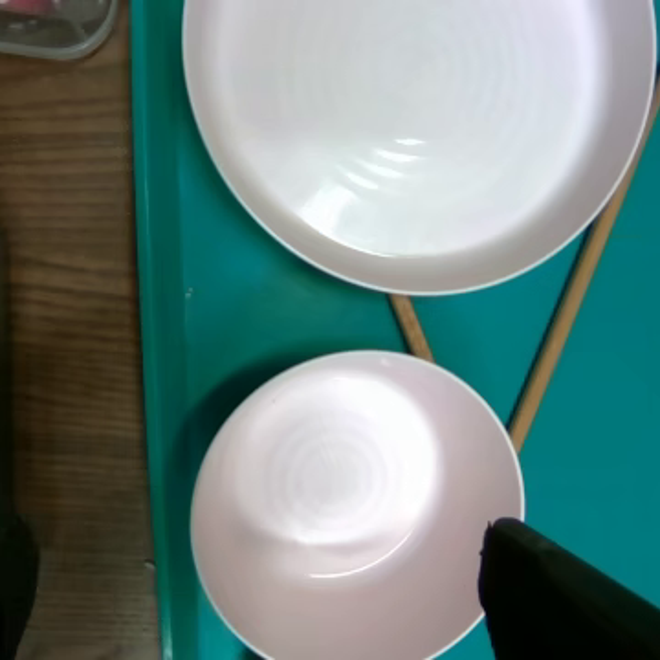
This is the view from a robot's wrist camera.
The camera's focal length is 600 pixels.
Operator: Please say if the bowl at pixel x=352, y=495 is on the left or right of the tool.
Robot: Right.
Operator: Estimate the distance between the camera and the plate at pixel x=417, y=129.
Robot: 244 millimeters.
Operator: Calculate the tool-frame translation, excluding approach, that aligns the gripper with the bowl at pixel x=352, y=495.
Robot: 38 millimeters to the right, then 100 millimeters down.
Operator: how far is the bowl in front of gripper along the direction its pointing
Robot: 124 millimeters.
